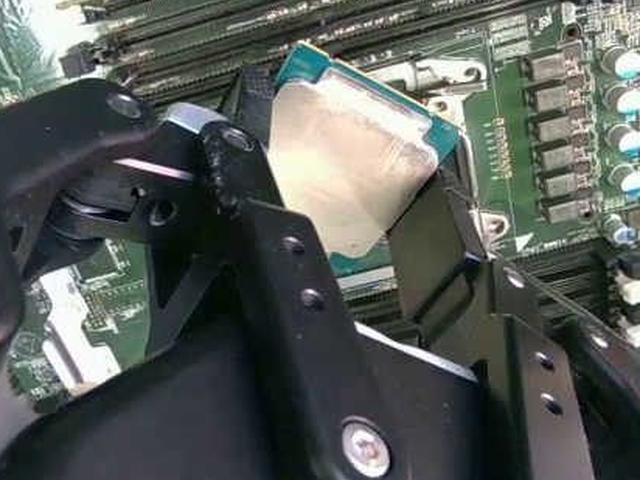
camera distance point (x=584, y=350) minus point (x=30, y=208)	3 cm
Euclidean distance the cpu at (x=350, y=160) to point (x=584, y=350)	6 cm
the cpu at (x=350, y=160) observed depth	14 cm
farther target (point (x=597, y=253), point (x=196, y=5))	Point (x=597, y=253)
camera depth of point (x=193, y=280)	10 cm
